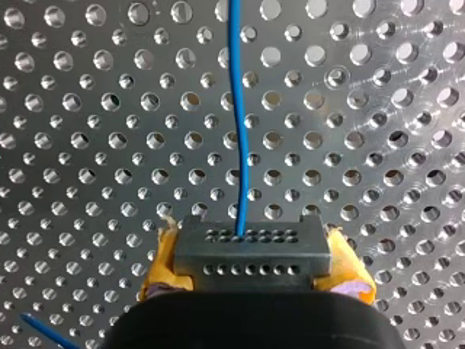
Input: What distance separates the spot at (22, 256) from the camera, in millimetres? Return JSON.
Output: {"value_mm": 267}
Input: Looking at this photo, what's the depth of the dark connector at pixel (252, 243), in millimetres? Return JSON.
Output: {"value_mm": 116}
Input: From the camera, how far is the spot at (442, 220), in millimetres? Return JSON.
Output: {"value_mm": 224}
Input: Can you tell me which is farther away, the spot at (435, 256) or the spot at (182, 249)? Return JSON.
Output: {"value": "spot at (435, 256)"}
